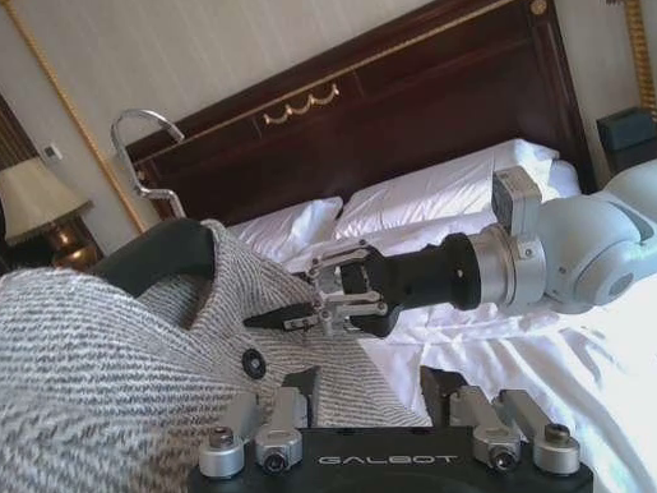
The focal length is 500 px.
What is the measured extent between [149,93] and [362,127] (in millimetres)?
1015

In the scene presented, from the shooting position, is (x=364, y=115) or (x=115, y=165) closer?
(x=364, y=115)

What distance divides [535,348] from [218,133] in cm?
173.3

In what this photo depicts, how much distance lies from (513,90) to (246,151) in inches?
43.53

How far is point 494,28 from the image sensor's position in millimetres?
1670

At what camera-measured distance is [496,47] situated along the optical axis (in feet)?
5.553

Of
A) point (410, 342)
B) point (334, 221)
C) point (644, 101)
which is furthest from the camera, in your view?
point (334, 221)

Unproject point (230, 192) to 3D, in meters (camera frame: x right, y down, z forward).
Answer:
(-0.449, -0.247, 2.340)

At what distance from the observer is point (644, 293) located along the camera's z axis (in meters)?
0.848

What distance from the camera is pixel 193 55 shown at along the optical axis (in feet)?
7.044

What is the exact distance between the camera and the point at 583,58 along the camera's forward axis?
1.657 metres

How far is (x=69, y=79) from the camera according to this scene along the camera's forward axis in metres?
2.425

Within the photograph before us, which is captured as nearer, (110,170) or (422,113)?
(422,113)

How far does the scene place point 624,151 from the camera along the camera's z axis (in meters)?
1.488

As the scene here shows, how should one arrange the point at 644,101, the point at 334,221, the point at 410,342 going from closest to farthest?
the point at 410,342 < the point at 644,101 < the point at 334,221

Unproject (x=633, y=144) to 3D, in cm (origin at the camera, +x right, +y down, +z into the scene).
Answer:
(91.8, -30.6, 148.9)

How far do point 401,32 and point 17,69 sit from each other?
1909 millimetres

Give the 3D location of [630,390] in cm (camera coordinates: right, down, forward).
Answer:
(44.1, 20.9, 70.5)

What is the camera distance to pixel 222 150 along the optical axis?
224.5cm

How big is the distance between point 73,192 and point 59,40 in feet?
2.329

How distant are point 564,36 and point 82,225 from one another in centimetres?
253.6

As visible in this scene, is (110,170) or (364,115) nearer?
(364,115)

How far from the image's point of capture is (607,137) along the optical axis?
1522mm
